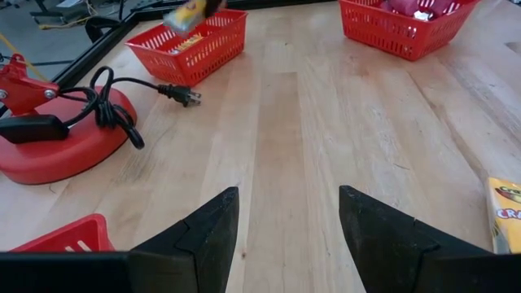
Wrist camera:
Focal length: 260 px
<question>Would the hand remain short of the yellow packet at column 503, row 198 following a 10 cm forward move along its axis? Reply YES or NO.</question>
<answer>NO</answer>
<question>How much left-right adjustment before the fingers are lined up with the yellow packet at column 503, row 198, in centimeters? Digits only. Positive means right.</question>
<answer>+16.4</answer>
